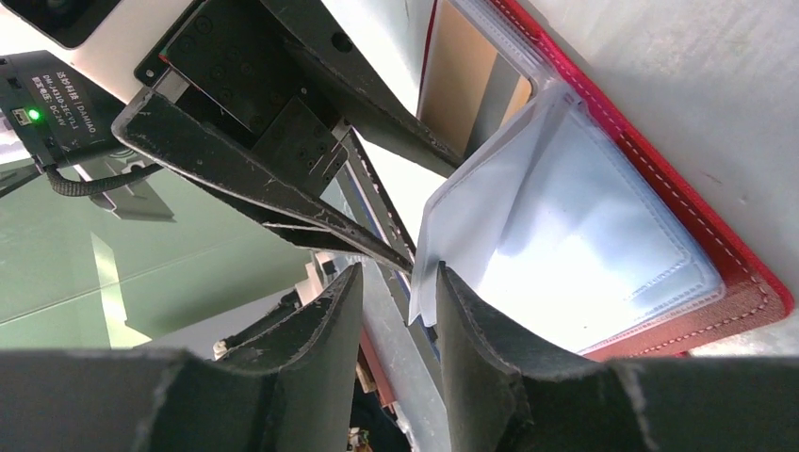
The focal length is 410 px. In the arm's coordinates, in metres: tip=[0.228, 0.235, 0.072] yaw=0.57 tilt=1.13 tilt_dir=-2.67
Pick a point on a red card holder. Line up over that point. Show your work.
Red card holder: at (756, 303)
Where the gripper would land: (475, 242)
Offset right in the image ≈ 0.072 m
Offset up in the image ≈ 0.038 m (measured in the arm's xy plane; from this camera angle, the point appears below the landing spot)
Image right, in the arm's axes = (cos(yaw), sin(yaw)) = (cos(0.57), sin(0.57)) = (0.842, 0.540)
Image up, in the arm's axes = (-sin(yaw), cos(yaw)) = (-0.540, 0.842)
Move = offset right · image right + offset up · image up = 0.072 · (0.842, 0.540) + 0.038 · (-0.540, 0.842) = (0.040, 0.071) m
Target = tip + move = (0.228, 0.235) + (0.040, 0.071) = (0.268, 0.306) m
Length of the move = √(0.040² + 0.071²) = 0.081 m
Lined up before moving (within 0.02 m)? 0.081 ≥ 0.02, so no
